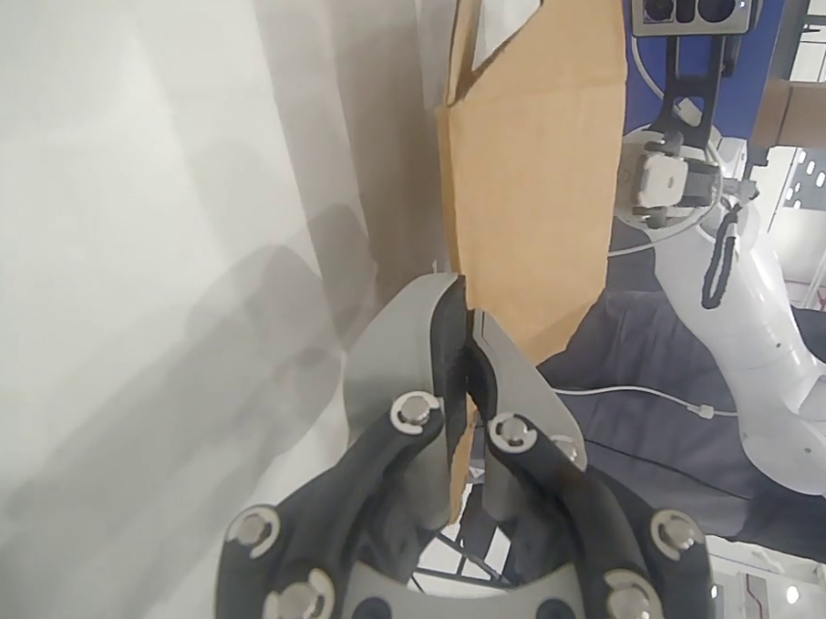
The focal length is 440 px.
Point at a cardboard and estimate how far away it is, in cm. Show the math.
Position in the image: (800, 112)
Endpoints: (801, 147), (806, 82)
Apparent size = √((806 - 801)² + (147 - 82)²) = 65 px
Physical size ≈ 8.5 cm
Depth = focal length × physical size / apparent size = 440 × 8.5 / 65 = 57.5 cm
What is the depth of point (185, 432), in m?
0.096
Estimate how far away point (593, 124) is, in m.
0.160
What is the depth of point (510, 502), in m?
0.088
